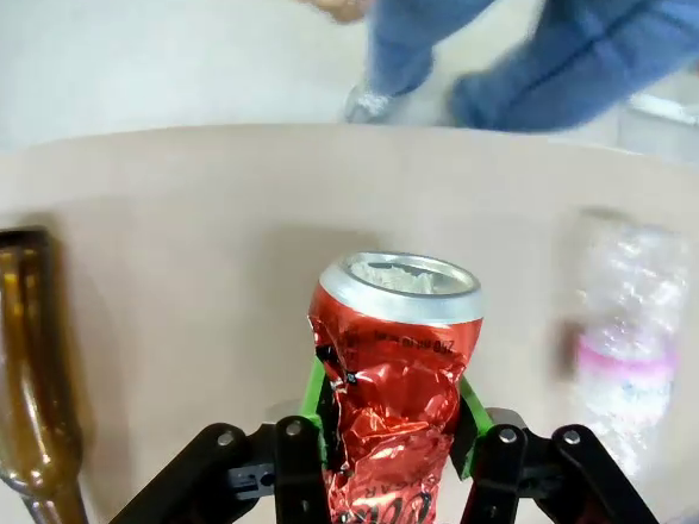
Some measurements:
the red can at pixel (x=393, y=390) depth from viewpoint ... 4.5 inches
the spot at (x=295, y=201) depth from viewpoint ... 7.2 inches
the spot at (x=267, y=205) depth from viewpoint ... 7.1 inches
the spot at (x=535, y=442) depth from viewpoint ... 4.1 inches
the spot at (x=649, y=275) depth from viewpoint ... 6.4 inches
the spot at (x=684, y=397) depth from viewpoint ... 9.0 inches
camera-to-spot at (x=12, y=299) distance ... 5.3 inches
